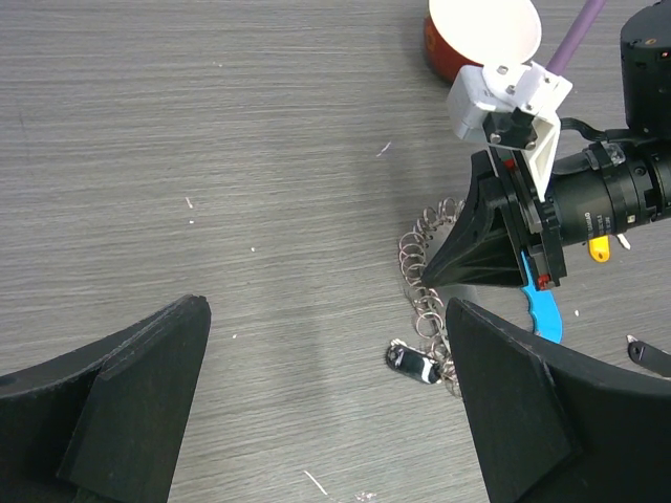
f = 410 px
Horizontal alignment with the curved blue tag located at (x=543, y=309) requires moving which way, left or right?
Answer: Right.
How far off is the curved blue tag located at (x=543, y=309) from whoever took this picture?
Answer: Roughly 37.3cm.
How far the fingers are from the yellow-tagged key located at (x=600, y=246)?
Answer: Roughly 37.3cm.
